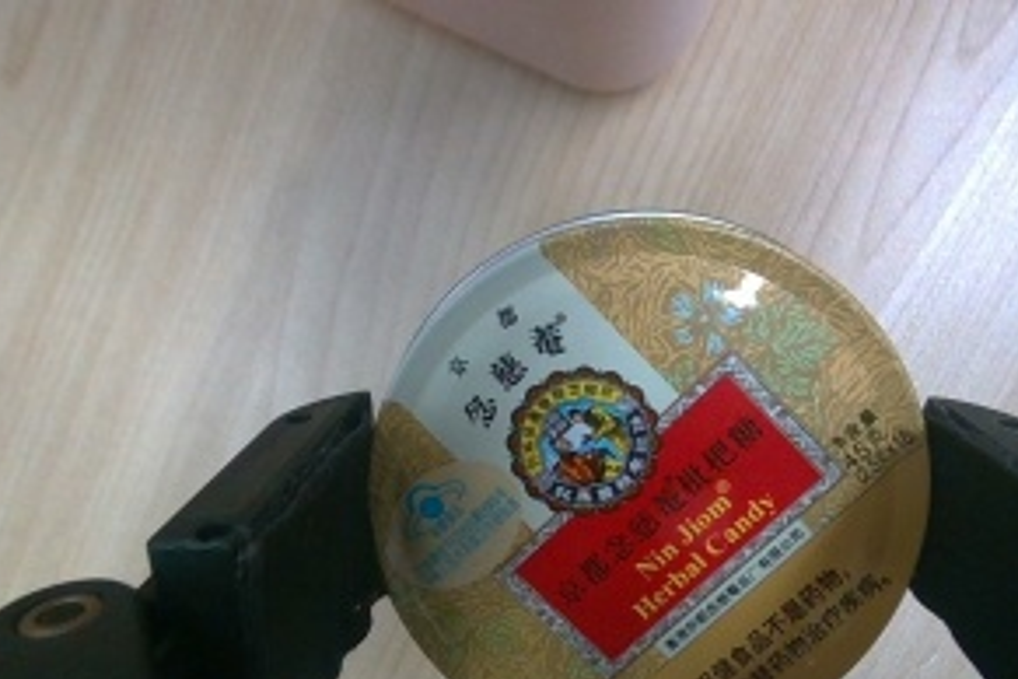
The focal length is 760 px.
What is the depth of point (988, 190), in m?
0.180
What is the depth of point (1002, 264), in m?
0.182
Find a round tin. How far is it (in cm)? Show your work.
Position in the image: (652, 460)
Edge pixels: (372, 483), (925, 483)
Size in pixels = 925 − 372 = 553 px
True size ≈ 6.5 cm
Distance from the camera = focal length × true size ÷ size in pixels = 760 × 6.5 ÷ 553 = 8.9 cm
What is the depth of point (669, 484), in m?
0.087
